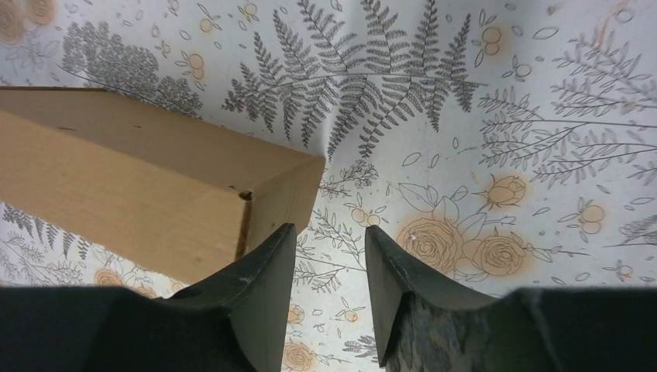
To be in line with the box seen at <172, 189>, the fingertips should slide 65 millimetres left.
